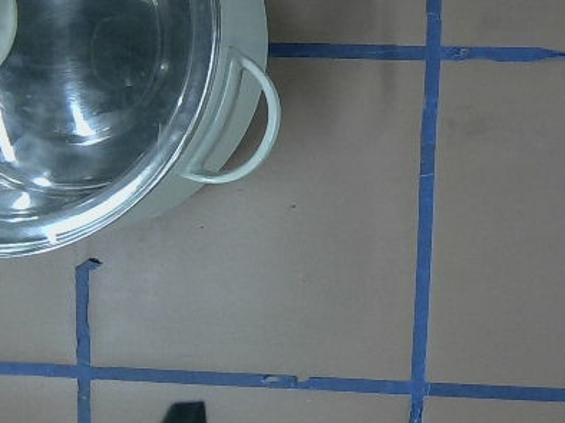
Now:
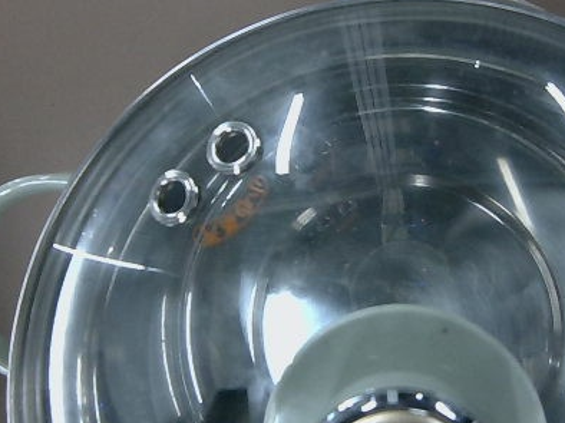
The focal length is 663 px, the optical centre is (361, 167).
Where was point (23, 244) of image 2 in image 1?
out of view
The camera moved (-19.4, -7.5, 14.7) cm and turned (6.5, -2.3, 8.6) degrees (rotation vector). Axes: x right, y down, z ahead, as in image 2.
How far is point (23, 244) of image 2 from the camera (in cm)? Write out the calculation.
Match in image 1: out of view, so can't triangulate
Depth ≈ 34.5 cm
